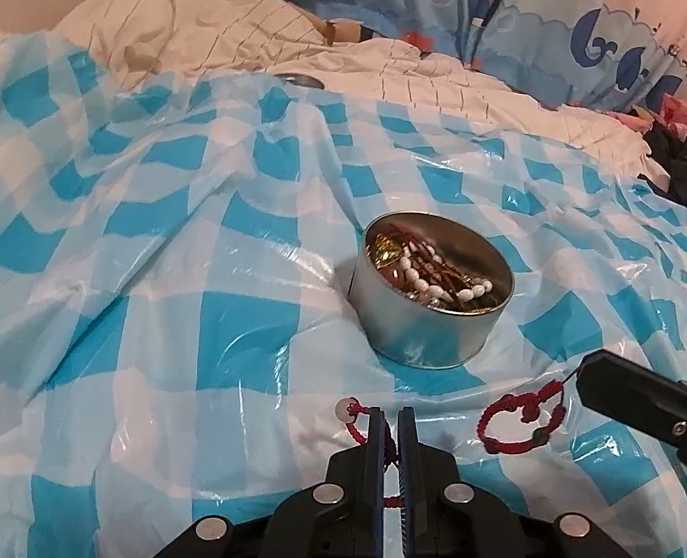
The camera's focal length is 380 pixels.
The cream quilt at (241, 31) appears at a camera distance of 694 mm.
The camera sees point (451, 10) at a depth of 817 mm.
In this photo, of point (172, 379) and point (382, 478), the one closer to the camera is point (382, 478).
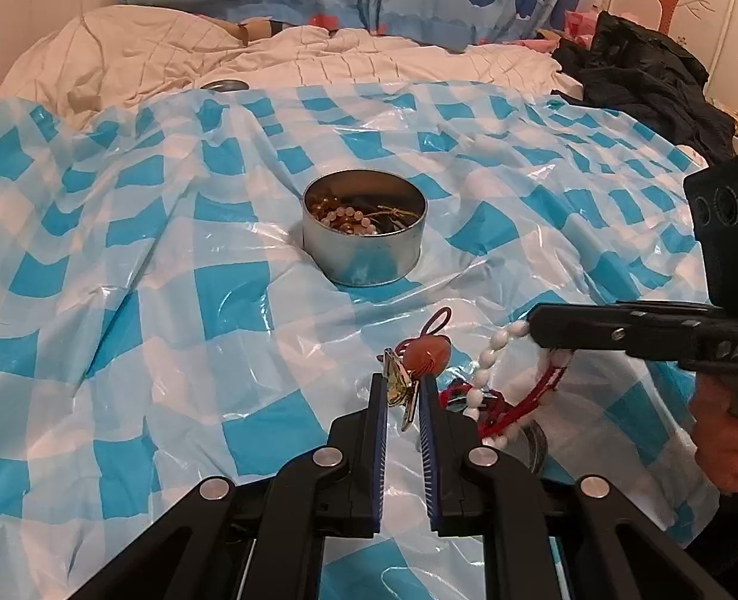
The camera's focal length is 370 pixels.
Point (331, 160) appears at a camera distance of 397 mm.
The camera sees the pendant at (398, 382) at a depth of 145 mm.
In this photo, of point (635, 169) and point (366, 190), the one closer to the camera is point (366, 190).
